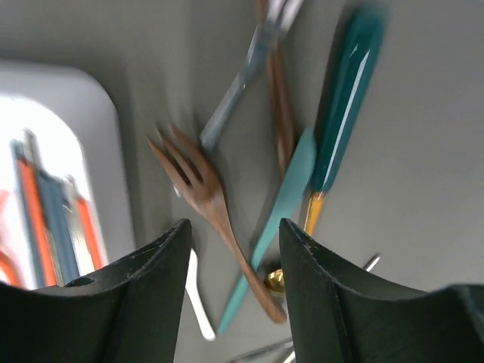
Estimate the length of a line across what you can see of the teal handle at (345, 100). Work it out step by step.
Physical size ≈ 1.3 cm
Edge pixels: (330, 95), (360, 105)
Size in pixels = √((360 − 330)² + (105 − 95)²) = 32 px
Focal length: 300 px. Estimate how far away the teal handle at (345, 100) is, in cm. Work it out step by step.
Distance = focal length × physical size ÷ size in pixels = 300 × 1.3 ÷ 32 = 12.2 cm
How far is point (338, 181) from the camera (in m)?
0.161
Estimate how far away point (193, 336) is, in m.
0.254
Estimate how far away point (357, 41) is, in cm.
11.5
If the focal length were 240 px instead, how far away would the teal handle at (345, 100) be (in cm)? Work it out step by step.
Distance = focal length × physical size ÷ size in pixels = 240 × 1.3 ÷ 32 = 9.8 cm
